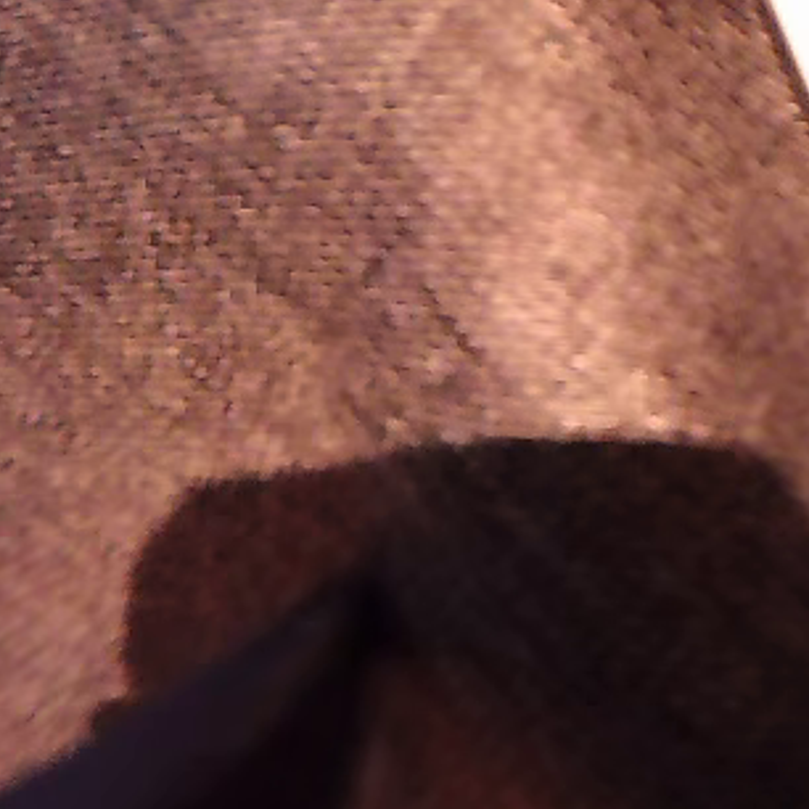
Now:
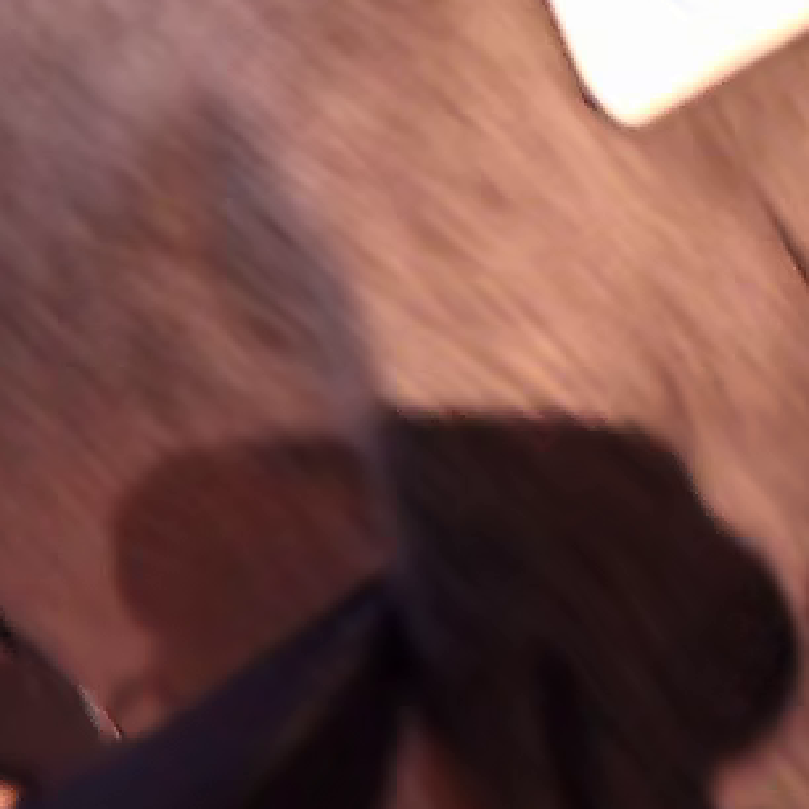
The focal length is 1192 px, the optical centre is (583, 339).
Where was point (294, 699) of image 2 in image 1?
on the gripper
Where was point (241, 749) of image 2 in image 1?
on the gripper
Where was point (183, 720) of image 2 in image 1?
on the gripper
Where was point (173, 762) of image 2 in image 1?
on the gripper
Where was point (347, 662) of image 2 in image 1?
on the gripper
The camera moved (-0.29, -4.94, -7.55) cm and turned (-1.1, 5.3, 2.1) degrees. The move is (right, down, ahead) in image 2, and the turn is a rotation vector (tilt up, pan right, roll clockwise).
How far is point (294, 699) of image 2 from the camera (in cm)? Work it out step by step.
In image 1: it moves with the camera, so can't triangulate
Depth by eye ≈ 10.0 cm
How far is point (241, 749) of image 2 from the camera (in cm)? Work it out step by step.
In image 1: it moves with the camera, so can't triangulate
Depth by eye ≈ 9.2 cm
